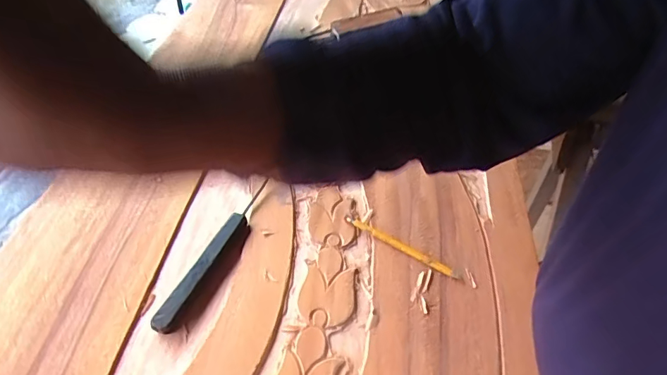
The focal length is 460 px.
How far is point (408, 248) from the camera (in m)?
0.514
